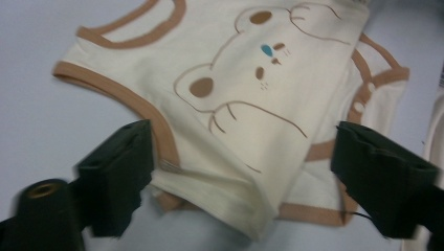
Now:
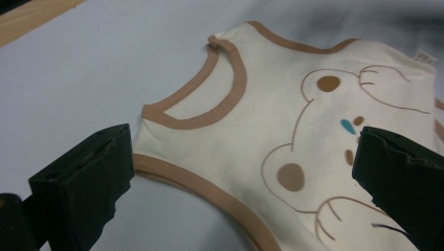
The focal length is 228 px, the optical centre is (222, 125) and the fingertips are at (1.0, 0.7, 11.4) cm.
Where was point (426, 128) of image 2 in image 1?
[343, 55]
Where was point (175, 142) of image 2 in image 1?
[104, 57]
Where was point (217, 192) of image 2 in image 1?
[130, 95]
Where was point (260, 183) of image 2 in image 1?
[172, 90]
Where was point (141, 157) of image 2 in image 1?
[67, 64]
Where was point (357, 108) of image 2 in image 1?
[281, 37]
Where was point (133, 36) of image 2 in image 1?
out of view
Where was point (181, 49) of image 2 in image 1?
out of view
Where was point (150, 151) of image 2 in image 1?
[77, 61]
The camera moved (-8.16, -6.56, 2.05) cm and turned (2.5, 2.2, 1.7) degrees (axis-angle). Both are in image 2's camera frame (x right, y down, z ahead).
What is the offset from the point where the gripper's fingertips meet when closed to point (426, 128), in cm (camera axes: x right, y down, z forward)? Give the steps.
Match in image 1: (343, 55)
Lens distortion: small
Corrected for the turn = (343, 55) rotated by (-2.5, -2.2, -1.7) degrees = (329, 64)
Disparity in x = 329 - 426 = -97 px
Pixels from centre = 329 - 222 = 107 px
Depth = (focal length * move right - pixels from centre * move ahead) / disparity = (228 * (-8.16) - 107 * 2.05) / (-97) = (-1860.48 - 219.35) / (-97) = -2079.83 / (-97) = 21.4 cm
Right of the camera: about 19.4 cm
Down from the camera: about 0.2 cm
From the fingertips = (right, down, depth) - fingertips = (19.4, 0.2, 21.4) - (1.0, 0.7, 11.4) = (18.4, -0.5, 10.0) cm
Is that point where the fingertips would close? no
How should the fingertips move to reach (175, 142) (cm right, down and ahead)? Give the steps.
Match in image 1: (104, 57)
Lens distortion: small
Corrected for the turn = (104, 57) rotated by (-2.5, -2.2, -1.7) degrees = (92, 70)
Disparity in x = 92 - 175 = -83 px
Pixels from centre = 92 - 222 = -130 px
Depth = (focal length * move right - pixels from centre * move ahead) / disparity = (228 * (-8.16) - (-130) * 2.05) / (-83) = (-1860.48 - (-266.5)) / (-83) = -1593.98 / (-83) = 19.2 cm
Right of the camera = (x - centre x) * depth / focal length = (175 - 222) * 19.2 / 228 = -4.0 cm
Down from the camera = (y - centre y) * depth / focal length = (142 - 125) * 19.2 / 228 = 1.4 cm
From the fingertips = (right, down, depth) - fingertips = (-4.0, 1.4, 19.2) - (1.0, 0.7, 11.4) = (-5.0, 0.7, 7.8) cm
Is that point where the fingertips would close? no
